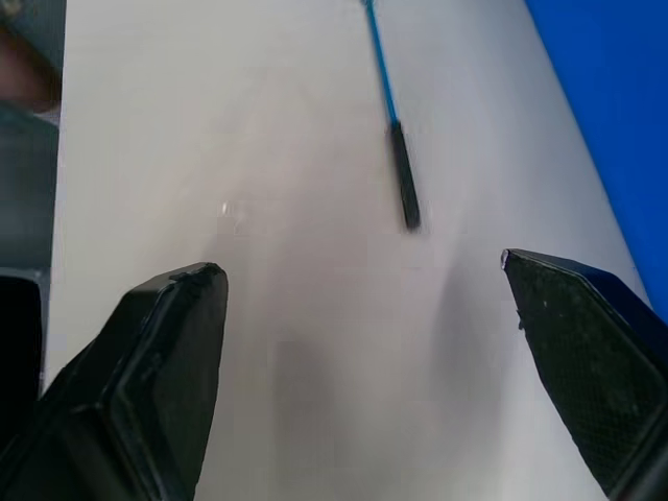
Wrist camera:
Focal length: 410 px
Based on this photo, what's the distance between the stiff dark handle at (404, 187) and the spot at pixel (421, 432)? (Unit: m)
0.075 metres or so.
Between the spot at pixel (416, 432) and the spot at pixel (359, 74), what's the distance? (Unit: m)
They're about 0.124 metres apart.
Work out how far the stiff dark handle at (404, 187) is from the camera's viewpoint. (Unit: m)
About 0.137 metres from the camera.
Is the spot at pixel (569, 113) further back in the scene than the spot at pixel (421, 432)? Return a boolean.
true
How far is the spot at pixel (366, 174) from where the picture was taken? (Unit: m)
About 0.139 metres.
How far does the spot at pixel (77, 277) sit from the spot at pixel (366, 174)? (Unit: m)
approx 0.096 metres
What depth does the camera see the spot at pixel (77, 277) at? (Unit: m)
It's 0.122 metres away.
